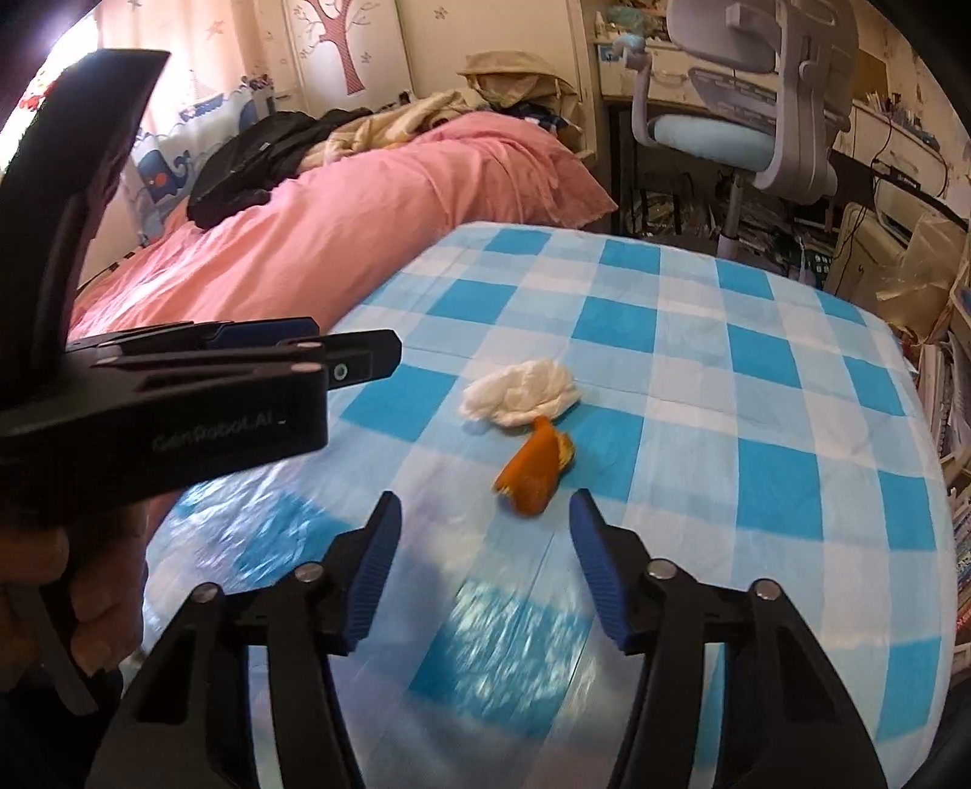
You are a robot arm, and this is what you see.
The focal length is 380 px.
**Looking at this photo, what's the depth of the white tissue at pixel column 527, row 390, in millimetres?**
Along the camera's viewing axis, the white tissue at pixel column 527, row 390 is 194 millimetres out.

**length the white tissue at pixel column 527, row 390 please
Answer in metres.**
The actual length of the white tissue at pixel column 527, row 390 is close to 0.062 metres.

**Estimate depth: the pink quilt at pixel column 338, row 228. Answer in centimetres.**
From the viewpoint of this photo, the pink quilt at pixel column 338, row 228 is 33.9 centimetres away.

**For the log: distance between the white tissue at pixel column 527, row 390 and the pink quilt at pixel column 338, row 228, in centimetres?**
distance from the white tissue at pixel column 527, row 390 to the pink quilt at pixel column 338, row 228 is roughly 29.1 centimetres

